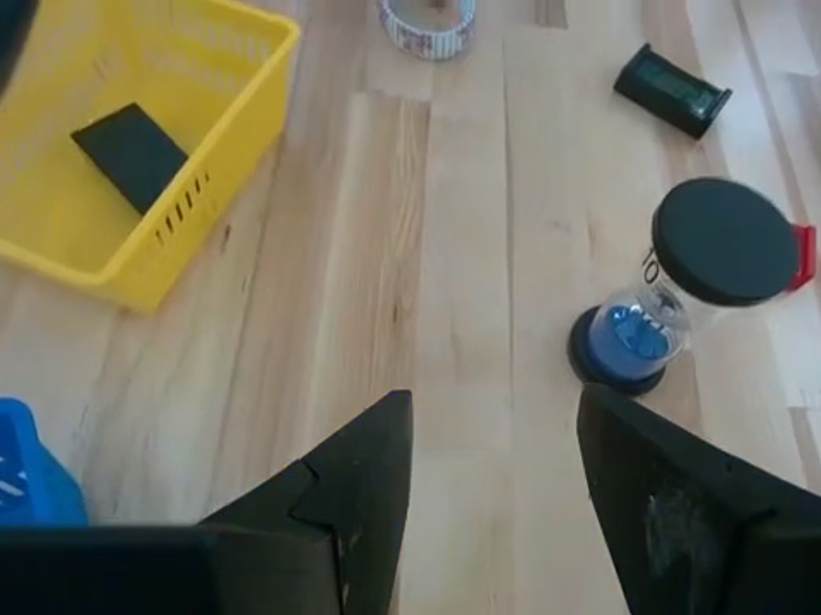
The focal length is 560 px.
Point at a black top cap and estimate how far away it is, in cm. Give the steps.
Position in the image: (724, 233)
Edges: (662, 205), (787, 282)
Apparent span = √((787 - 662)² + (282 - 205)²) = 147 px
True span ≈ 4.4 cm
Distance from the camera = focal length × true span / apparent span = 560 × 4.4 / 147 = 16.8 cm
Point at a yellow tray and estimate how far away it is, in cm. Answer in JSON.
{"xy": [187, 58], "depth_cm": 28.4}
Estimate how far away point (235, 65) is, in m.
0.277
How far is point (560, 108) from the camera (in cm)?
33.3
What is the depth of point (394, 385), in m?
0.244
